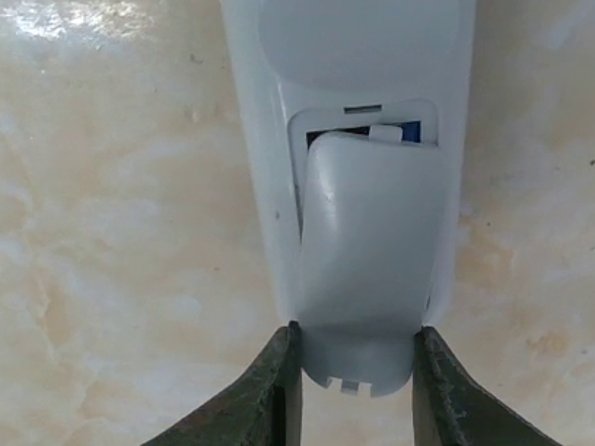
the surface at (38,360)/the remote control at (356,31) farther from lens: The surface at (38,360).
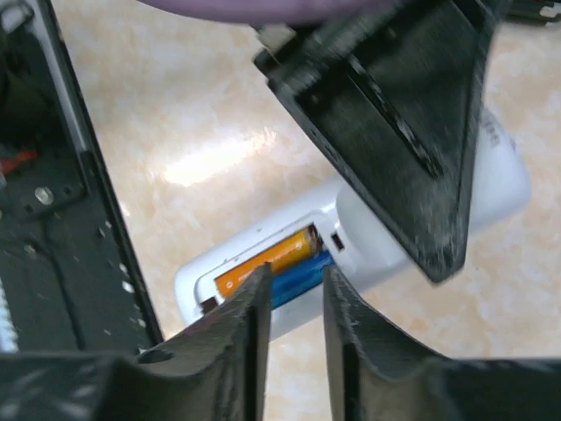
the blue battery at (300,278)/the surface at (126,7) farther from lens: The surface at (126,7).
